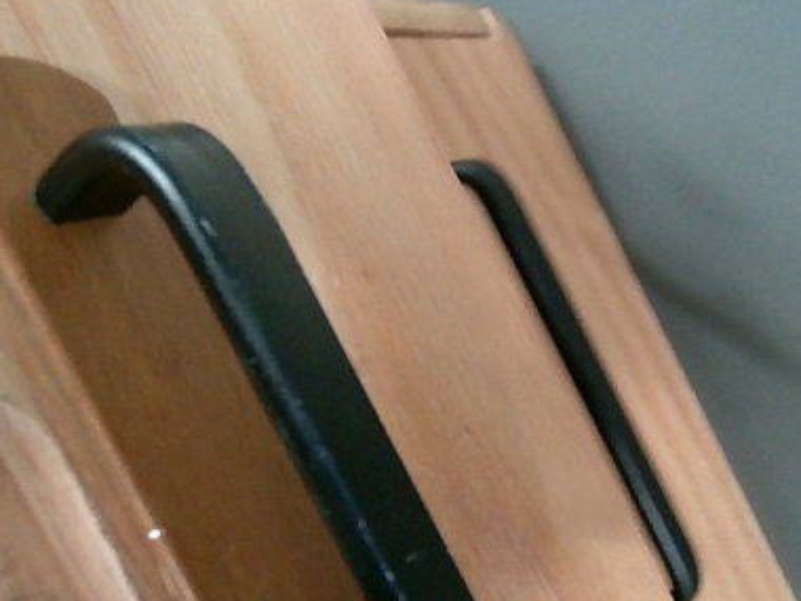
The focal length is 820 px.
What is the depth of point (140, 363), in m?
0.142
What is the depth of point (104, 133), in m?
0.121
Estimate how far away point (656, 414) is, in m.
0.353
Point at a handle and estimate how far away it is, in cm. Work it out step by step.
Location: (475, 173)
Edges: (473, 160), (695, 591)
Span in the image = √((695 - 473)² + (591 - 160)²) = 485 px
Real span ≈ 15.8 cm
Distance = focal length · real span / span in the image = 820 · 15.8 / 485 = 26.7 cm
